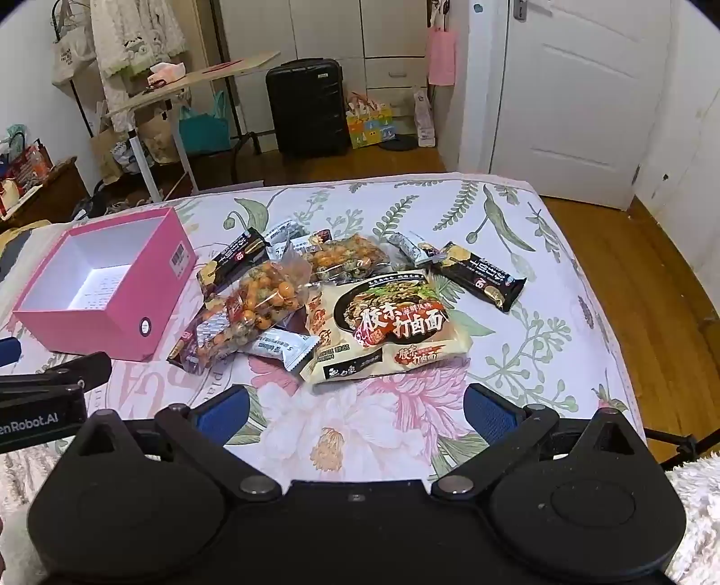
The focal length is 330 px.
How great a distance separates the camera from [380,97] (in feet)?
5.234

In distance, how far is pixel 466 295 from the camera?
0.409 meters

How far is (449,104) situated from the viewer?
4.215 ft

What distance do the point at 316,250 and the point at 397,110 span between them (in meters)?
1.632

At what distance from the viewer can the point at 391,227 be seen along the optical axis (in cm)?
51.0

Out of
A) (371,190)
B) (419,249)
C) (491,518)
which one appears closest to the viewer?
(491,518)

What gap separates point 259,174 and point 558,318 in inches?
63.13

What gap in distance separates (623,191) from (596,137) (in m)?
0.371

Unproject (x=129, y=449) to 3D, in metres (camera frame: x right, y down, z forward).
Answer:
(-0.053, 0.032, 0.061)

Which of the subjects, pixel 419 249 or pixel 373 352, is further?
pixel 419 249

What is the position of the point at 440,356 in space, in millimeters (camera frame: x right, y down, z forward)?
(86, 44, 330)

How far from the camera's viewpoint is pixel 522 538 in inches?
1.54

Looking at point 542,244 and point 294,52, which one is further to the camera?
point 294,52

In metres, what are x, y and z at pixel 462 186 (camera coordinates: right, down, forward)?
(0.200, -0.234, 0.574)

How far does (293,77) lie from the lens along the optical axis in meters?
1.283

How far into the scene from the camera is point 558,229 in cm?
53.1

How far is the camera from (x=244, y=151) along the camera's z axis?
1.748 meters

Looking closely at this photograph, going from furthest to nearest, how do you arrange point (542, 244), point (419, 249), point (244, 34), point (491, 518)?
point (244, 34), point (542, 244), point (419, 249), point (491, 518)

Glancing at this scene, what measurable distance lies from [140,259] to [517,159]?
1431 mm

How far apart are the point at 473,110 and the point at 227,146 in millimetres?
1229

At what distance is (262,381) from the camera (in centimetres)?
35.5

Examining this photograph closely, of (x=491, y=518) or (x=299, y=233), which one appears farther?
(x=299, y=233)

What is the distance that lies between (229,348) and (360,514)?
337mm
